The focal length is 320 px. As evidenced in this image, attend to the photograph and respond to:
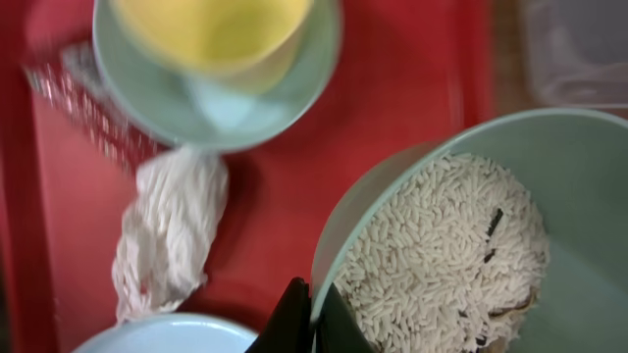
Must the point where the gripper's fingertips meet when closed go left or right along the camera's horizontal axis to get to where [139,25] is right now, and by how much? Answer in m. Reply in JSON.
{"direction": "left", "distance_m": 0.063}

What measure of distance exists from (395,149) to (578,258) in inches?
4.50

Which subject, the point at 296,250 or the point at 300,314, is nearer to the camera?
the point at 300,314

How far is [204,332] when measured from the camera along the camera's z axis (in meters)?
0.199

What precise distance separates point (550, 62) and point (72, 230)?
1.088ft

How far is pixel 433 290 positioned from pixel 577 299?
0.051m

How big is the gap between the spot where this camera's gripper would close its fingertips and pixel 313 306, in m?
0.025

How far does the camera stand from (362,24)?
205 mm

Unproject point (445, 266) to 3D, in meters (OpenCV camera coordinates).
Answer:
(0.048, 0.033, 0.114)

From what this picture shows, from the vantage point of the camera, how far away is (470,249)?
11.5 cm

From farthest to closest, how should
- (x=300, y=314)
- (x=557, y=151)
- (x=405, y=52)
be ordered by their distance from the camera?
(x=405, y=52)
(x=557, y=151)
(x=300, y=314)

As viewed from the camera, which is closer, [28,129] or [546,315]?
[546,315]

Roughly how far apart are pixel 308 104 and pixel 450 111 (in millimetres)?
107

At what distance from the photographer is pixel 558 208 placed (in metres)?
0.112

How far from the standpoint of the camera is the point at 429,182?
0.375 feet

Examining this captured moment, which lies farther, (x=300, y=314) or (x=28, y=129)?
(x=28, y=129)

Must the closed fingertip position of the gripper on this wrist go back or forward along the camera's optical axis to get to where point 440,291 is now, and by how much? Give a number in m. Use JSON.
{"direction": "forward", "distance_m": 0.018}

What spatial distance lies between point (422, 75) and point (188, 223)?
169 mm

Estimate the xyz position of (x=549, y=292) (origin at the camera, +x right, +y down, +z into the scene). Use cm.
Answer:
(8.9, 4.4, 11.7)

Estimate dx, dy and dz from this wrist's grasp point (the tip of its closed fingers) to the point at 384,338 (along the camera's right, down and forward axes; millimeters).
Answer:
(26, 24, 19)

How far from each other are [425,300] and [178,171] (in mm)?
130

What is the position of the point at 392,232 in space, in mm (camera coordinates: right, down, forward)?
(29, 21, 114)

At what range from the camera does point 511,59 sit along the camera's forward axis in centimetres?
21.1

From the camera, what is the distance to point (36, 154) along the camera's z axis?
20.0cm

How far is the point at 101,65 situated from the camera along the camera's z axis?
151 mm

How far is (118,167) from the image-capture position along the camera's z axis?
0.203 metres

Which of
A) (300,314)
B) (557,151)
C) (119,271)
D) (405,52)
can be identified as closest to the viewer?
(300,314)
